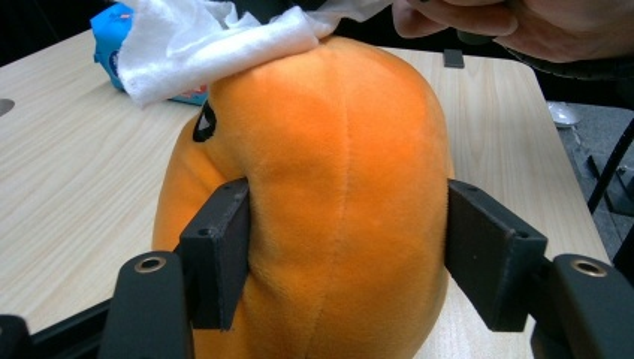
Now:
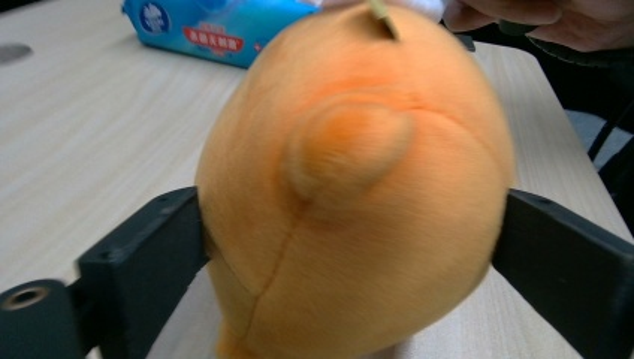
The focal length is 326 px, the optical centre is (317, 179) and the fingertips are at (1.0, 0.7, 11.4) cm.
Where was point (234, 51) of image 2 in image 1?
[199, 93]
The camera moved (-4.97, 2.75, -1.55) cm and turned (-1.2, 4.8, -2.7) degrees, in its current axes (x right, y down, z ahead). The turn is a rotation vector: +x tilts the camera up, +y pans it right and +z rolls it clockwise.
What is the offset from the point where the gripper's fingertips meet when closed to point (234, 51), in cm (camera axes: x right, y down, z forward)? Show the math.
Match in image 1: (199, 93)
Lens distortion: small
With the camera's turn undone = (199, 93) rotated by (1.2, -4.8, 2.7) degrees = (171, 76)
Disparity in x = 171 - 234 = -63 px
Pixels from centre = 171 - 317 = -146 px
Depth = (focal length * move right - pixels from centre * move ahead) / disparity = (326 * (-4.97) - (-146) * (-1.55)) / (-63) = (-1620.22 - 226.3) / (-63) = -1846.52 / (-63) = 29.3 cm
Right of the camera ~ -7.5 cm
Down from the camera ~ -11.7 cm
From the fingertips = (right, down, depth) - fingertips = (-7.5, -11.7, 29.3) - (1.0, 0.7, 11.4) = (-8.5, -12.4, 17.9) cm
If I closed now, would that point be between the fingertips? no
